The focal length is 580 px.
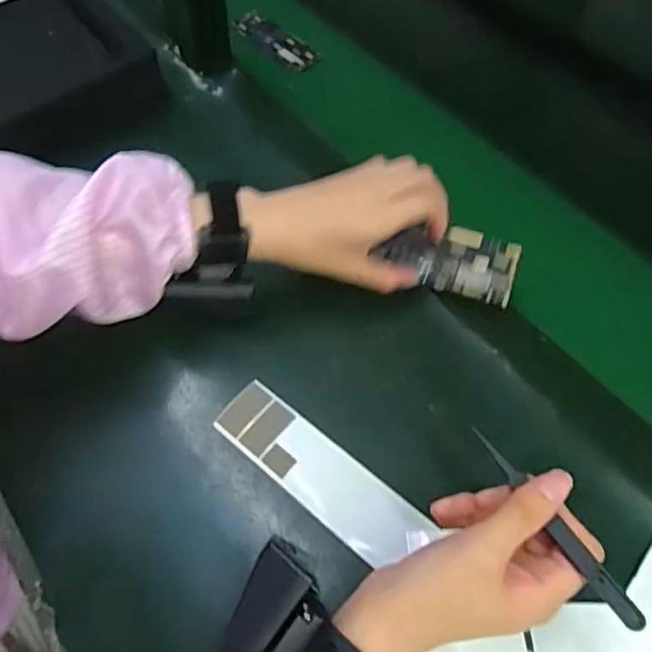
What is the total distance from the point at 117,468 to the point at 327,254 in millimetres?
248

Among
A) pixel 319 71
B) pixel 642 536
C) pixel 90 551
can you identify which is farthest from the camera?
pixel 319 71

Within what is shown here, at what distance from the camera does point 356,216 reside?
1.330ft

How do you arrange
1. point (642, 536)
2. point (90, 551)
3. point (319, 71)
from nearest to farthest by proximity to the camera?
point (642, 536) → point (90, 551) → point (319, 71)

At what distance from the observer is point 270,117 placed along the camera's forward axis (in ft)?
1.93

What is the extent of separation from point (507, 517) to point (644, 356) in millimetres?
235

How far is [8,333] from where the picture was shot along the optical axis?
1.217 feet

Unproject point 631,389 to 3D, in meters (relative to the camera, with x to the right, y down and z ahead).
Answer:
(0.224, 0.046, 0.438)

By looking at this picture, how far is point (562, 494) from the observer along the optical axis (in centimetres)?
29.6

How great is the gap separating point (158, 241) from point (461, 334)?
229mm

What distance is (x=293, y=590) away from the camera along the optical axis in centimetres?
30.4

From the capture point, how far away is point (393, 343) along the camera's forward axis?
17.86 inches

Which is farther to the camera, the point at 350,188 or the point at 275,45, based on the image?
the point at 275,45

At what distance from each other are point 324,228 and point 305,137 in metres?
0.20

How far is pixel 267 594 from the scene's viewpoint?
0.31 metres

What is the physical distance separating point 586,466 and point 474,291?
0.14m

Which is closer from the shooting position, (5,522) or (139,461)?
(5,522)

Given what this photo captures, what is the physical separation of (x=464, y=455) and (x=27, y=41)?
63.7cm

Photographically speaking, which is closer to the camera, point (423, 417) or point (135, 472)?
point (423, 417)

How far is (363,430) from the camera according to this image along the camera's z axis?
43.2 centimetres

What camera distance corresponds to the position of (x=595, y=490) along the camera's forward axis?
0.40 m

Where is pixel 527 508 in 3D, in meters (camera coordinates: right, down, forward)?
(0.098, 0.088, 0.292)

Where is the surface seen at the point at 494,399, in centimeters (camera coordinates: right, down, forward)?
(12.0, 5.1, 42.3)
